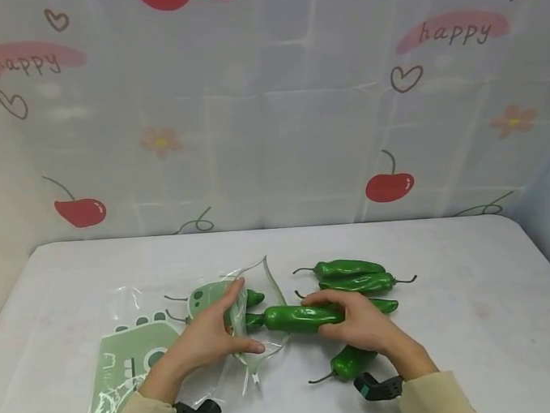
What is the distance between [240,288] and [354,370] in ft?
0.692

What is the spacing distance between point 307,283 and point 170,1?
52.0 centimetres

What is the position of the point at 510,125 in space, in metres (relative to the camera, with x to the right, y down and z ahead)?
(0.407, -0.155, 0.680)

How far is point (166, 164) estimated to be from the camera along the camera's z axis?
69.4 centimetres

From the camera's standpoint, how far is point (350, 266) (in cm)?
68.5

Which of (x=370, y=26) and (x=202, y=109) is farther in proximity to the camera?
(x=202, y=109)

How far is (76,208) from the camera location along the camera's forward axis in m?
0.745

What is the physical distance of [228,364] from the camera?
21.53 inches

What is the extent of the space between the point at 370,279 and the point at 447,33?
0.429m

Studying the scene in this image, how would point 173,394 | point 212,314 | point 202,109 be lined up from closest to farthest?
1. point 173,394
2. point 212,314
3. point 202,109

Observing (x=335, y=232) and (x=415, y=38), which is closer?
(x=415, y=38)

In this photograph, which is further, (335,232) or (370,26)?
(335,232)

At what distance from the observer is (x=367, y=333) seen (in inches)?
19.76

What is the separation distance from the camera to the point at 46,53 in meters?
0.524

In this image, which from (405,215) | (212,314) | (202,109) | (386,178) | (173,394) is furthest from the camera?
(405,215)

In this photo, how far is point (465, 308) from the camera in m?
0.647

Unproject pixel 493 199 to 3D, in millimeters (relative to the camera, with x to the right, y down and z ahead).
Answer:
(445, -15, 798)

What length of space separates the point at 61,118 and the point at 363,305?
0.557 metres

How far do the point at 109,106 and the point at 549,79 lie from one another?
0.692 m

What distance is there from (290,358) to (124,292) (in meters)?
0.321

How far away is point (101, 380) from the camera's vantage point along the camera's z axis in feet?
1.859

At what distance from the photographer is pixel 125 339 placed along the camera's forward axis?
0.609 m

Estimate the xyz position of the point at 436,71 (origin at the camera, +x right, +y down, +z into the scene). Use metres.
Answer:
(0.250, -0.230, 0.607)
